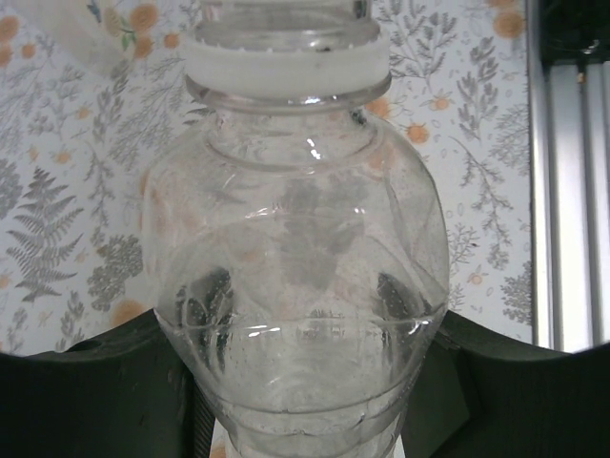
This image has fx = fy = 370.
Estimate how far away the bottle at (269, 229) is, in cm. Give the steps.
Physical size ~ 30.3 cm
Edge pixels: (143, 229), (444, 229)
Size in pixels = 444 - 143 = 301 px
Depth = focal length * physical size / size in pixels = 370 * 30.3 / 301 = 37.2 cm
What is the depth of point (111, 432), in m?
0.07
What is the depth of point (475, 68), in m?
0.36
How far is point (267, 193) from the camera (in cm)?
36.3
